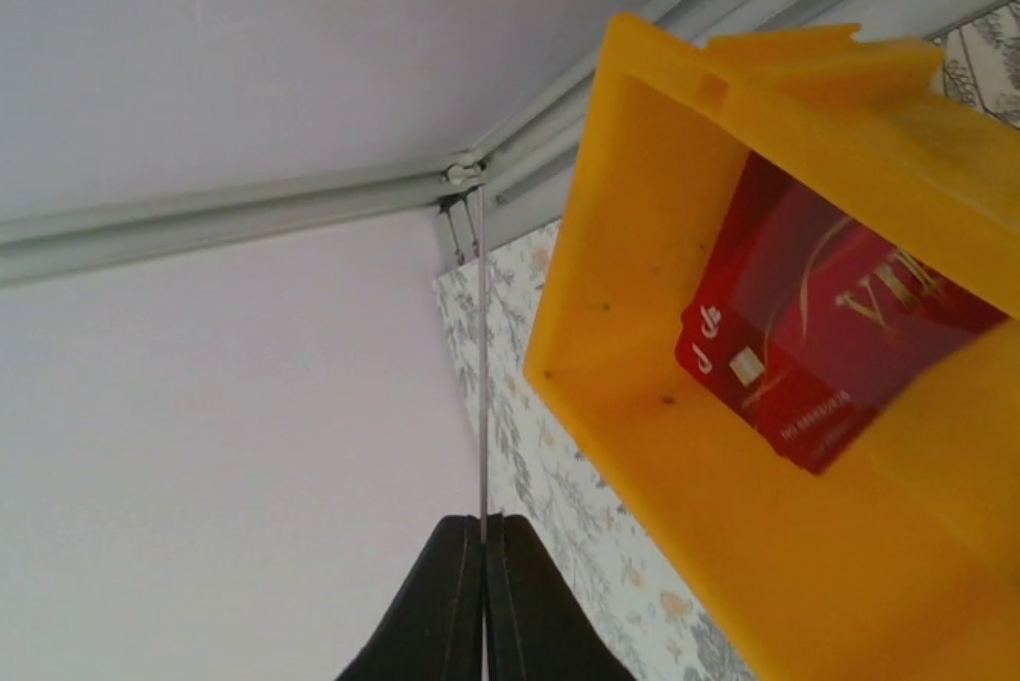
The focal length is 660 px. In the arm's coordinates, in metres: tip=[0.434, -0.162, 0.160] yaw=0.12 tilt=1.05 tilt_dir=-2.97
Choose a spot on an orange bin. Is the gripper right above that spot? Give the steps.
Orange bin: at (923, 565)
Where the gripper would land: (958, 343)
Error right in the image ≈ 0.006 m, ignoring height (the point only appears left of the landing spot because of the viewpoint)
Error up in the image ≈ -0.070 m
Image right, in the arm's axes = (cos(yaw), sin(yaw)) = (cos(0.12), sin(0.12)) = (0.993, 0.120)
Image up, in the arm's axes = (-sin(yaw), cos(yaw)) = (-0.120, 0.993)
Move = error right × image right + error up × image up = 0.006 × (0.993, 0.120) + (-0.070) × (-0.120, 0.993) = (0.014, -0.069) m
Goal = tip + move = (0.434, -0.162) + (0.014, -0.069) = (0.448, -0.231) m
Length of the move = √(0.014² + (-0.069)²) = 0.070 m
Lined up (within 0.02 m)? 0.070 ≥ 0.02, so no
